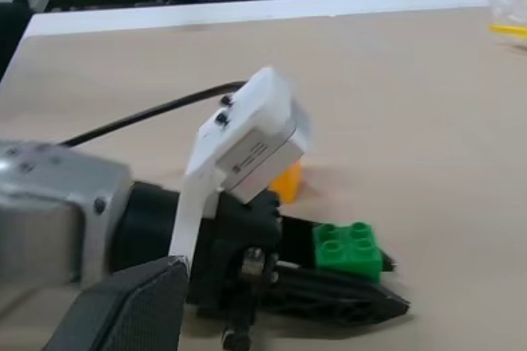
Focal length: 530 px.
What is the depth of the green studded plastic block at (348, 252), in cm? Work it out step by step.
Real size ≈ 3.2 cm
Edge pixels: (315, 252), (379, 252)
Size in pixels = 379 - 315 = 64 px
Distance from the camera = focal length · real size / size in pixels = 530 · 3.2 / 64 = 26.5 cm
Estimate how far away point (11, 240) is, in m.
0.209
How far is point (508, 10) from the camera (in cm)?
70.2
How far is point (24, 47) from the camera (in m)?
0.640
